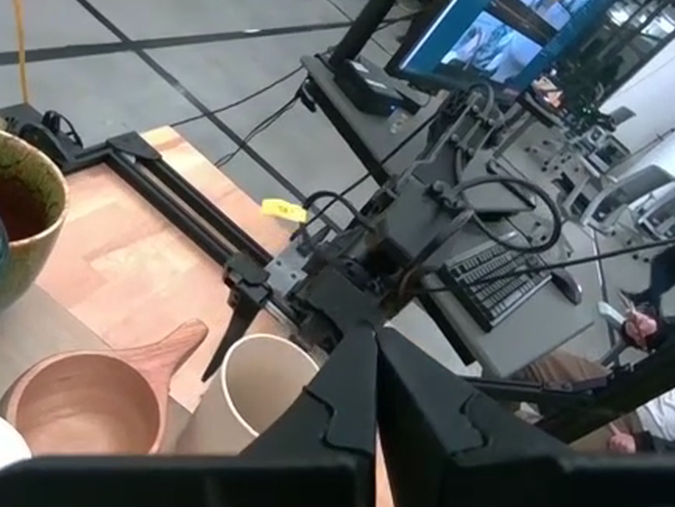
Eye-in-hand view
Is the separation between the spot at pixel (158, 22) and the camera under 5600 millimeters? yes
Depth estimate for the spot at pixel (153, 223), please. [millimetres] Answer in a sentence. It's 731 millimeters away.
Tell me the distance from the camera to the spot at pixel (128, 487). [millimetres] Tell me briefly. Roughly 35 millimeters.
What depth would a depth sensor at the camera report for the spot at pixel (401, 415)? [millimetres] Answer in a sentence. It's 79 millimeters away.
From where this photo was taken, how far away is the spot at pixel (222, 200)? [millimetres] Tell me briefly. 852 millimeters from the camera.
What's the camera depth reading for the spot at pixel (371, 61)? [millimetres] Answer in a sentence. The spot at pixel (371, 61) sits about 1219 millimeters away.
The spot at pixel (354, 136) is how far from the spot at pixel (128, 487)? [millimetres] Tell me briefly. ~1087 millimeters
